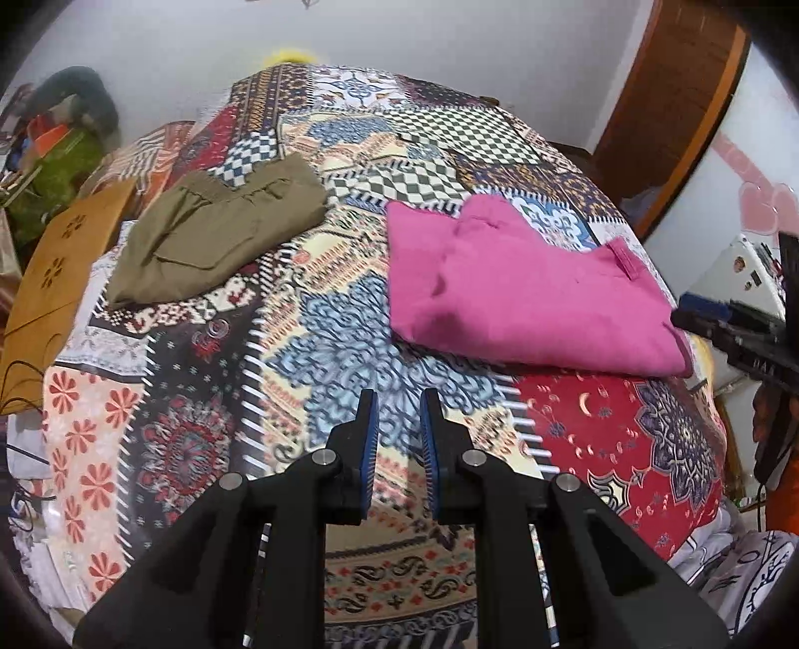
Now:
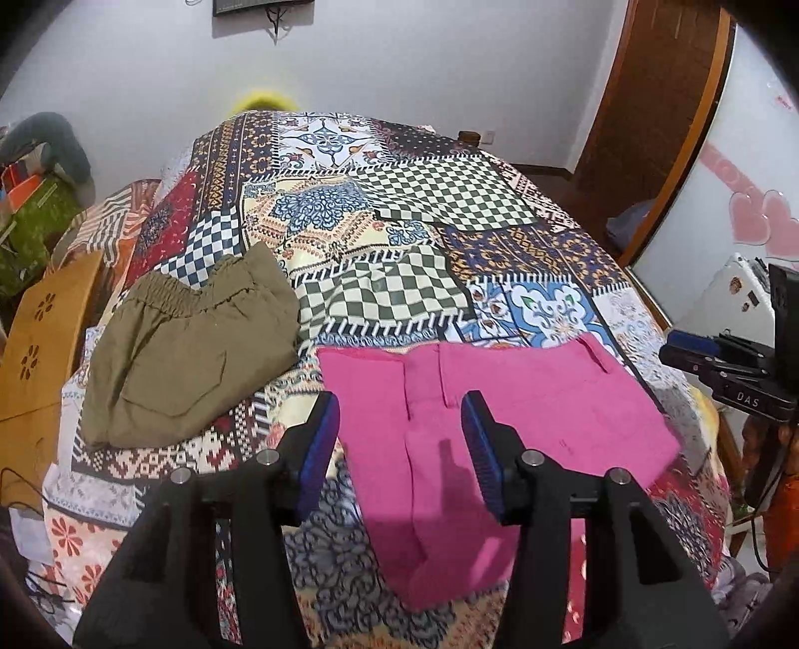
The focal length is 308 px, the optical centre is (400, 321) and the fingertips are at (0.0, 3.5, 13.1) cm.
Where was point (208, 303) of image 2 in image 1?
[246, 192]
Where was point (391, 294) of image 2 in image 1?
[408, 186]
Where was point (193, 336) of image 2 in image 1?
[230, 212]
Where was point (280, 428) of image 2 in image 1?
[305, 254]
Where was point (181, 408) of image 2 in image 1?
[212, 260]
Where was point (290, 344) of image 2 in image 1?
[320, 203]
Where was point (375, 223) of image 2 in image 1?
[397, 141]
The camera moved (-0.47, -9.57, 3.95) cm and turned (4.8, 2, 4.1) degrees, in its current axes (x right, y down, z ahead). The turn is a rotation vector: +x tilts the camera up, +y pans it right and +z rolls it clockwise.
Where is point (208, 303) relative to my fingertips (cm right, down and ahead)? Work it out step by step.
Same point in image 1: (246, 192)
Lens distortion: too large to triangulate
Depth by eye ≈ 27.5 cm
Right of the camera ≈ -20.0 cm
Down from the camera ≈ -1.9 cm
Offset = (right, down, depth) − fingertips = (-20.0, -1.9, 27.5) − (0.0, 3.5, 13.1) = (-20.0, -5.4, 14.4) cm
Between the fingers? no
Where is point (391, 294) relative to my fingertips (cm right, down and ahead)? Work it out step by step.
Same point in image 1: (408, 186)
Lens distortion: too large to triangulate
Depth by eye ≈ 28.2 cm
Right of the camera = (x − centre x) × depth / focal length = (391 − 400) × 28.2 / 308 = -0.8 cm
Down from the camera = (y − centre y) × depth / focal length = (294 − 321) × 28.2 / 308 = -2.5 cm
Offset = (right, down, depth) − fingertips = (-0.8, -2.5, 28.2) − (0.0, 3.5, 13.1) = (-0.8, -6.0, 15.1) cm
Between the fingers? no
